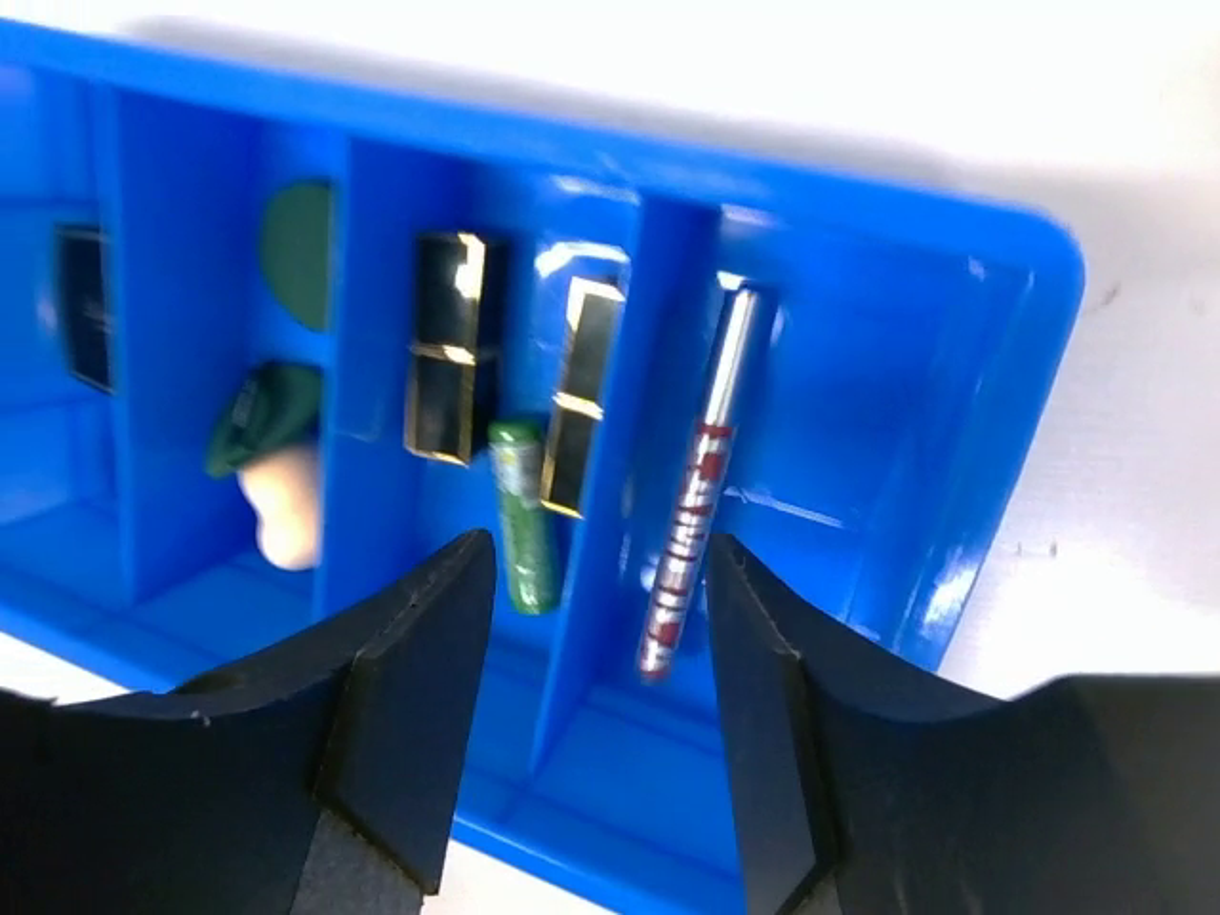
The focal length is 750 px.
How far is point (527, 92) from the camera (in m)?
0.233
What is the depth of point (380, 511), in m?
0.260
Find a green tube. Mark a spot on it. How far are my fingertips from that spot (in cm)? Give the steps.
Where the fingertips would meet: pixel (597, 548), depth ≈ 14.9 cm
Green tube: pixel (515, 439), depth ≈ 24.9 cm
Forward = object depth − fingertip depth = 24.9 − 14.9 = 10.0 cm
Right of the fingertips ≈ -3.1 cm
Down from the fingertips ≈ -2.3 cm
Straight-line distance = √(forward² + right² + down²) = √(10.0² + (-3.1)² + (-2.3)²) = 10.7 cm
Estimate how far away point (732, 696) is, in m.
0.113
